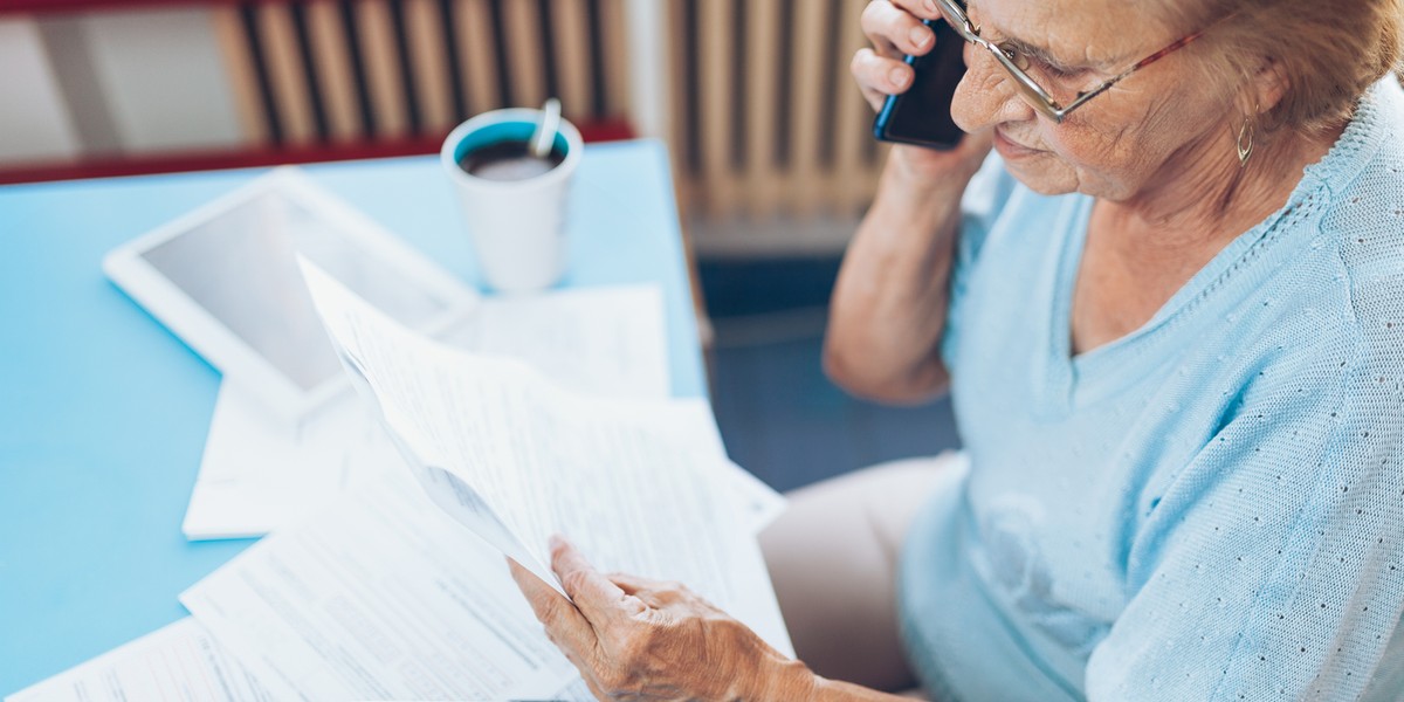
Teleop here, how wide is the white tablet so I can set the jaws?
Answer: about 15 centimetres
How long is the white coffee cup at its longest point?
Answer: about 12 centimetres
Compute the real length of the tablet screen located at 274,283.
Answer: about 19 centimetres
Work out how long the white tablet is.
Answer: about 24 centimetres
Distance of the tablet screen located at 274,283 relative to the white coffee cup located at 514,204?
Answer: about 16 centimetres
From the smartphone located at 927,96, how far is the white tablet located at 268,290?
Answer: about 42 centimetres
